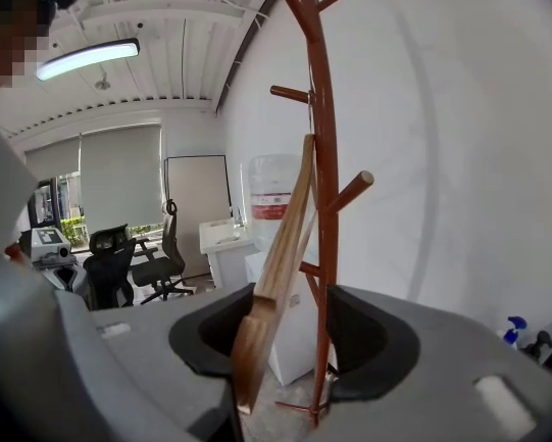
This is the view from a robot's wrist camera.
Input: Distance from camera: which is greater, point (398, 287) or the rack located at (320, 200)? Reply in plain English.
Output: My answer is point (398, 287).
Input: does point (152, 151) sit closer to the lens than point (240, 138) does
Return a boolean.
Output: False
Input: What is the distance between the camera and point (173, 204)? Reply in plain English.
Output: The depth is 165 cm.
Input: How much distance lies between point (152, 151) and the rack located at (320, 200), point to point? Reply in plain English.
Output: Roughly 327 cm.
